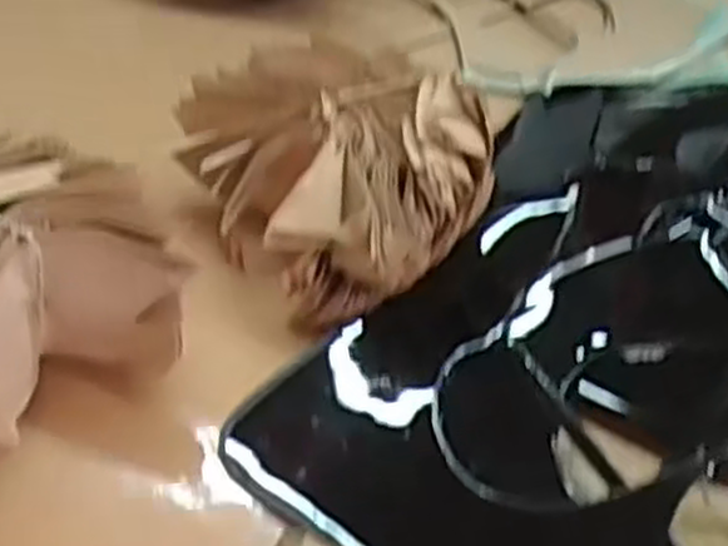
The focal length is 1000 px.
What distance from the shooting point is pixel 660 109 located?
592mm

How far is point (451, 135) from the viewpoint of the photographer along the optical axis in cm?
47.2

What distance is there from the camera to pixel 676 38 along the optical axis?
0.697 meters

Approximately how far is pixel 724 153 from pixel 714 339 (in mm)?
119

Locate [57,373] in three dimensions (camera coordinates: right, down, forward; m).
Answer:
(-0.141, 0.046, 0.458)

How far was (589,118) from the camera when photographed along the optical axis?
1.941ft

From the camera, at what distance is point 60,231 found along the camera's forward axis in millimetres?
415

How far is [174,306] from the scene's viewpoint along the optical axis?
44.8 cm

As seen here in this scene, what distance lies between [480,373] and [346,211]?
0.323 feet

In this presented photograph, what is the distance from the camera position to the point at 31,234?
1.346ft

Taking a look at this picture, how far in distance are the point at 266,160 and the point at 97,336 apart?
117mm

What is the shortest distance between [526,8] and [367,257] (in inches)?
12.58

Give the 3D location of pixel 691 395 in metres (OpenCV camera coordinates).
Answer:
(0.149, 0.056, 0.456)

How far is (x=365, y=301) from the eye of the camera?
47.9cm

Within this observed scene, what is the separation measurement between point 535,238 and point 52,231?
262 millimetres

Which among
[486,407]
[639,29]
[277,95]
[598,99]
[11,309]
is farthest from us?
[639,29]

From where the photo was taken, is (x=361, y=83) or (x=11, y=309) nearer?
(x=11, y=309)

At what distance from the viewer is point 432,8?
26.77 inches

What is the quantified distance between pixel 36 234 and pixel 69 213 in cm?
1.6

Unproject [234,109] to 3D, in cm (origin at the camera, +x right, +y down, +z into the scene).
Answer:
(-6.5, -8.2, 49.8)

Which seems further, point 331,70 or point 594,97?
point 594,97

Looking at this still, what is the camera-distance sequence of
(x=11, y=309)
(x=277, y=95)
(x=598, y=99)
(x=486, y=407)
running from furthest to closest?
(x=598, y=99) → (x=277, y=95) → (x=486, y=407) → (x=11, y=309)

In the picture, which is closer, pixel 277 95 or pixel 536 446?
pixel 536 446
